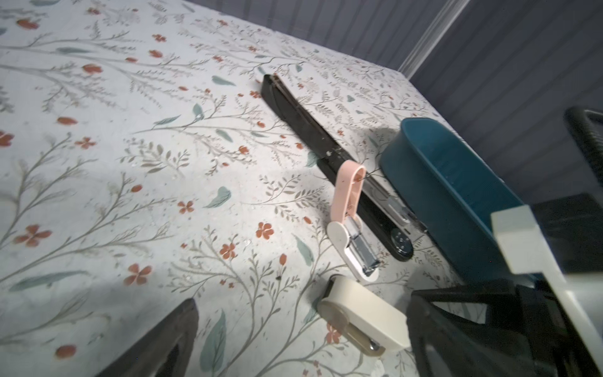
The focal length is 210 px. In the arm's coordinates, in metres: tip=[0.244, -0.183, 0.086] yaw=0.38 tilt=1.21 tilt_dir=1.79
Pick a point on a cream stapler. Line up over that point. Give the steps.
Cream stapler: pixel (371, 324)
Spot straight below the gripper: (258, 338)
Error right in the picture ~ 0.071 m
Error up in the picture ~ 0.006 m
Picture right, in the arm's axes = (cos(yaw), sin(yaw)) = (cos(0.38), sin(0.38)) = (0.929, 0.371)
Picture up, in the arm's axes = (-sin(yaw), cos(yaw)) = (-0.371, 0.929)
Move = error right * picture right + error up * picture up = 0.071 * (0.929, 0.371) + 0.006 * (-0.371, 0.929) = (0.064, 0.032) m
Target = tip + move = (0.244, -0.183) + (0.064, 0.032) = (0.308, -0.151) m
Distance to move = sqrt(0.064**2 + 0.032**2) = 0.072 m
Already lined up (within 0.02 m)? 0.072 >= 0.02, so no
